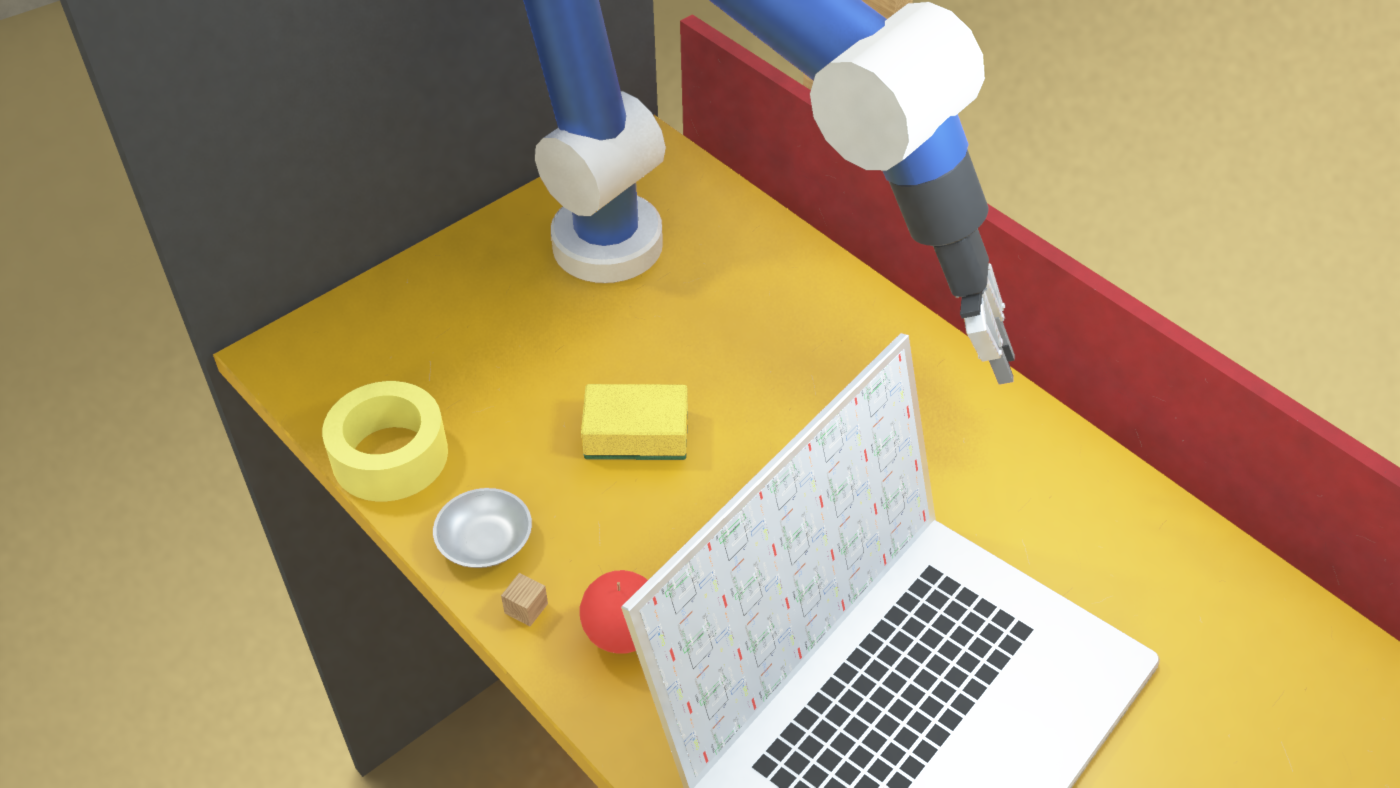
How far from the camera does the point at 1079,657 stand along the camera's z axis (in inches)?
51.12

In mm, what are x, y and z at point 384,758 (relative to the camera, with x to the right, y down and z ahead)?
(-483, 558, 2279)

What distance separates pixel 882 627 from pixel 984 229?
46.6cm

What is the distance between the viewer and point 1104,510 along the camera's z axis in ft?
4.661

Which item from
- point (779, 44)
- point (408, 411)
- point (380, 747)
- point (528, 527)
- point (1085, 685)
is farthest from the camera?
point (380, 747)

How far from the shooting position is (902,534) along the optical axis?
1.361 metres

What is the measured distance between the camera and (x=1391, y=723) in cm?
126.5

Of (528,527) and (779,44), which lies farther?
(528,527)

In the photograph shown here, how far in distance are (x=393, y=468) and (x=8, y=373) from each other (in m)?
1.772

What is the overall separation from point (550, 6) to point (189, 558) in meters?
1.482

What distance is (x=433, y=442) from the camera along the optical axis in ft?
4.688

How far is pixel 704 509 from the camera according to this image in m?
1.428

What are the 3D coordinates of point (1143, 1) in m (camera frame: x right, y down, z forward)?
(1.080, -0.956, 3.626)

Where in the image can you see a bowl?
(482,527)

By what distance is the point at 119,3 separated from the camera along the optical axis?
1.287 meters

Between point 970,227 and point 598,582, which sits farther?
point 598,582

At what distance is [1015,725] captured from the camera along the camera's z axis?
1.255 metres

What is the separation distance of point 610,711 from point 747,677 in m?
0.133
